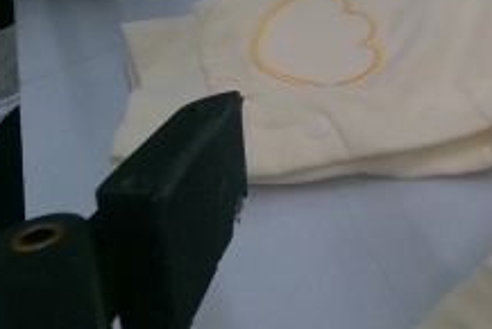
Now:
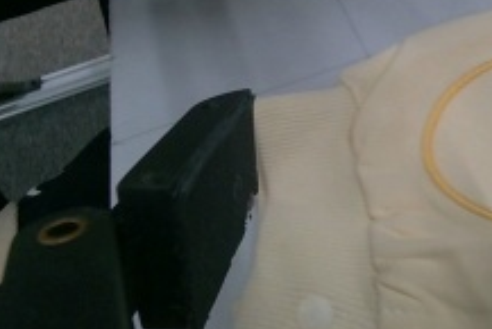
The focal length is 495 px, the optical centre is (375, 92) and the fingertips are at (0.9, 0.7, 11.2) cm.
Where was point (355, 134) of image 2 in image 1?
[201, 41]
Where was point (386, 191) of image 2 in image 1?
[220, 71]
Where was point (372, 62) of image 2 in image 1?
out of view
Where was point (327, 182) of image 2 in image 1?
[181, 73]
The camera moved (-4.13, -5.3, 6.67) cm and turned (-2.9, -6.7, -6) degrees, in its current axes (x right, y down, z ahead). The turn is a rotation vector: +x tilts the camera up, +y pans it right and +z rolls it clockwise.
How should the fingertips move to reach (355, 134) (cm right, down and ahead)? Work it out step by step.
In image 1: (201, 41)
Lens distortion: small
Corrected for the turn = (201, 41) rotated by (2.9, 6.7, 6) degrees = (270, 3)
Disparity in y = 3 − 134 = -131 px
Pixels from centre = 3 − 92 = -89 px
Depth = (focal length × move down − pixels from centre × move ahead) / disparity = (495 × (-5.3) − (-89) × 6.67) / (-131) = (-2623.5 − (-593.63)) / (-131) = -2029.87 / (-131) = 15.5 cm
Right of the camera = (x − centre x) × depth / focal length = (355 − 375) × 15.5 / 495 = -0.6 cm
Down from the camera = (y − centre y) × depth / focal length = (134 − 92) × 15.5 / 495 = 1.3 cm
Offset = (right, down, depth) − fingertips = (-0.6, 1.3, 15.5) − (0.9, 0.7, 11.2) = (-1.5, 0.6, 4.3) cm
Is that point where the fingertips would close? no
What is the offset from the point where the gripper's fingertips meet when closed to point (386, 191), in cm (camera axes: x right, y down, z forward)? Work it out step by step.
In image 1: (220, 71)
Lens distortion: small
Corrected for the turn = (220, 71) rotated by (2.9, 6.7, 6) degrees = (285, 34)
Disparity in y = 34 − 191 = -157 px
Pixels from centre = 34 − 92 = -58 px
Depth = (focal length × move down − pixels from centre × move ahead) / disparity = (495 × (-5.3) − (-58) × 6.67) / (-157) = (-2623.5 − (-386.86)) / (-157) = -2236.64 / (-157) = 14.2 cm
Right of the camera = (x − centre x) × depth / focal length = (386 − 375) × 14.2 / 495 = 0.3 cm
Down from the camera = (y − centre y) × depth / focal length = (191 − 92) × 14.2 / 495 = 2.8 cm
Offset = (right, down, depth) − fingertips = (0.3, 2.8, 14.2) − (0.9, 0.7, 11.2) = (-0.6, 2.1, 3.0) cm
Is that point where the fingertips would close? no
